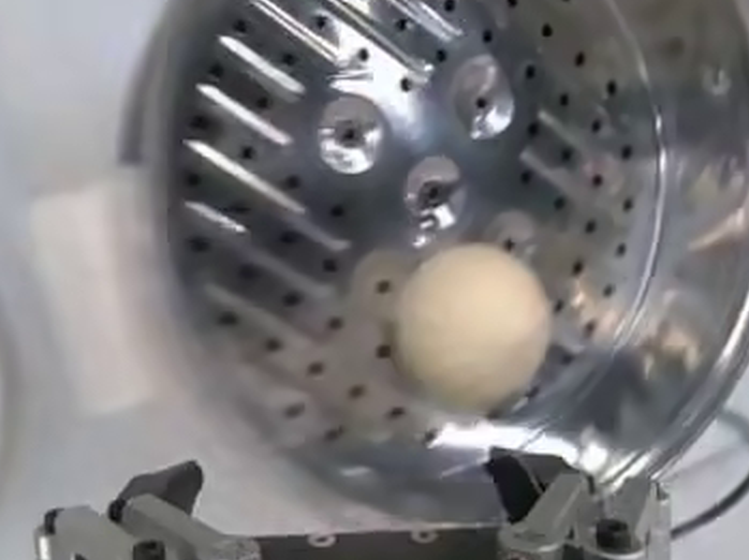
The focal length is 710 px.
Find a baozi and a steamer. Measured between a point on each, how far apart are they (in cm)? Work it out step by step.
Baozi: pixel (471, 322), depth ≈ 31.8 cm
Steamer: pixel (327, 136), depth ≈ 32.9 cm
Difference across the image ≈ 10.8 cm
Depth difference = 32.9 − 31.8 = 1.1 cm
Total distance = √(difference across the image² + depth difference²) = √(10.8² + 1.1²) = 10.9 cm
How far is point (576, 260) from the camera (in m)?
0.383
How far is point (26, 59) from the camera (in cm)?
41.7
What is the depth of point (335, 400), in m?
0.347
